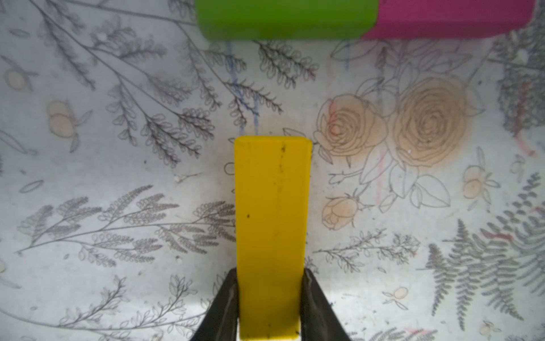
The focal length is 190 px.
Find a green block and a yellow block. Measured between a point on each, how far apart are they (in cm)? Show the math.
Green block: at (228, 19), depth ≈ 6.1 cm
Yellow block: at (275, 286), depth ≈ 8.4 cm
Difference in the image plane ≈ 9.4 cm
Depth difference = 8.4 − 6.1 = 2.3 cm
Distance = √(difference in the image plane² + depth difference²) = √(9.4² + 2.3²) = 9.7 cm
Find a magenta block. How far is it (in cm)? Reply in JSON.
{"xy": [407, 19], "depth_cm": 6.6}
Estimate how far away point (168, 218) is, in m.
0.090
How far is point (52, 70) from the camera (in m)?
0.072
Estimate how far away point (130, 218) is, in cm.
8.8
